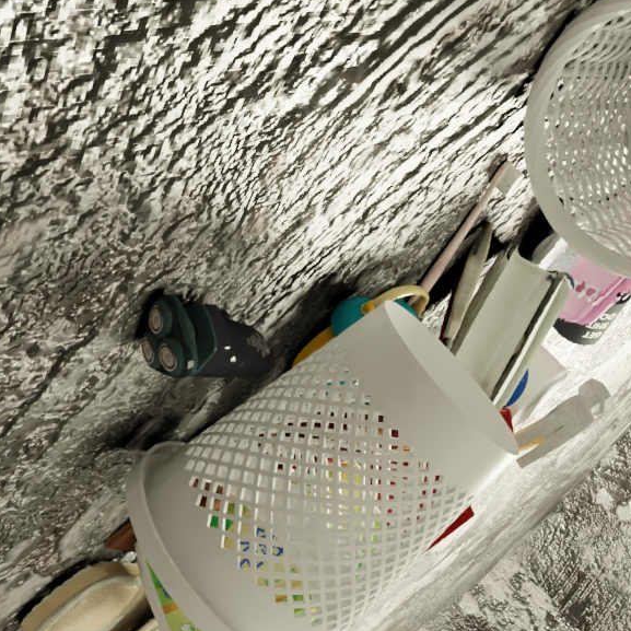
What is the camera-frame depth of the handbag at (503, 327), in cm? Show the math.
Opposite edges: (565, 274), (493, 405)
Actual size parallel to the image plane ≈ 13.7 cm
Size in pixels = √((565 − 493)² + (405 − 274)²) = 149 px
Focal length ≈ 1000 px
Distance from the camera = focal length × actual size / size in pixels = 1000 × 13.7 / 149 = 91.9 cm
